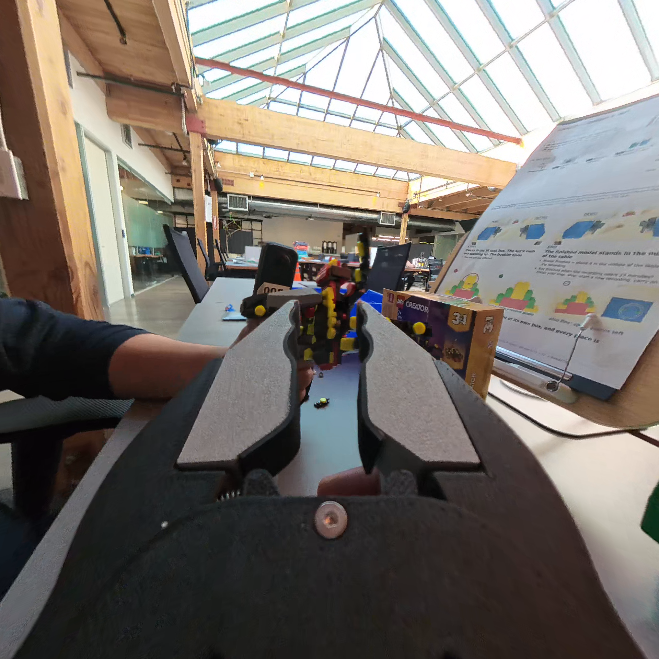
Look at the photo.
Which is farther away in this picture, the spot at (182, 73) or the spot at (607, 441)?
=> the spot at (182, 73)
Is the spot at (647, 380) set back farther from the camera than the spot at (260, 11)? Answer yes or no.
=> no
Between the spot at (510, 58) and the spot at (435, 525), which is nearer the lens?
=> the spot at (435, 525)
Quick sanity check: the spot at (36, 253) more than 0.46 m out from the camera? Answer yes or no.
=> yes
